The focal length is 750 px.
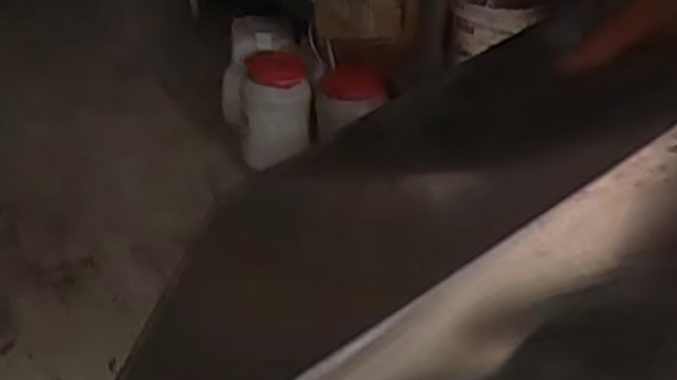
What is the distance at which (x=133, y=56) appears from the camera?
1.84 metres

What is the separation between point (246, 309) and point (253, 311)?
0.035 ft

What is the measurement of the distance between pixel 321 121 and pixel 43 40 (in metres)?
0.78

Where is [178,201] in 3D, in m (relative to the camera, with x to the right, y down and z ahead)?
(-0.321, 0.023, 1.504)

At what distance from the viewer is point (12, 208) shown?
56.78 inches

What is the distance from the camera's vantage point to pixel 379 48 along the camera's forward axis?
1.57 m

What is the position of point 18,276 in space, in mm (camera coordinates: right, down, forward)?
(-538, 146, 1263)

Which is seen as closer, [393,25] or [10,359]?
[10,359]

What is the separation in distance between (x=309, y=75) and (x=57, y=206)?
0.57 m

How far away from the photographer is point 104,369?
1.19m

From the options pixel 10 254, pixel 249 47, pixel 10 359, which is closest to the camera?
pixel 10 359

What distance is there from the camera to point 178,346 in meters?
0.98

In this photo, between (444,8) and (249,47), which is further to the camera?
(249,47)

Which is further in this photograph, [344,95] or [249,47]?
[249,47]

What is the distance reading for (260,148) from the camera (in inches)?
60.42

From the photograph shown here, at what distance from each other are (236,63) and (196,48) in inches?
6.32

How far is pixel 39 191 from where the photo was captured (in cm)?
146.6

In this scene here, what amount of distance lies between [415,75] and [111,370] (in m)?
0.89

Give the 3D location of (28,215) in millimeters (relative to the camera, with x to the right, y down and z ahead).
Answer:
(-600, 50, 1456)

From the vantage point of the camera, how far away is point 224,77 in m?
1.76

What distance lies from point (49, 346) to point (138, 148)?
29.74 inches

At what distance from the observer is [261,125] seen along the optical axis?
1.51m

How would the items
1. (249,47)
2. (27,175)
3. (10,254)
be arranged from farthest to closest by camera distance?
1. (249,47)
2. (27,175)
3. (10,254)
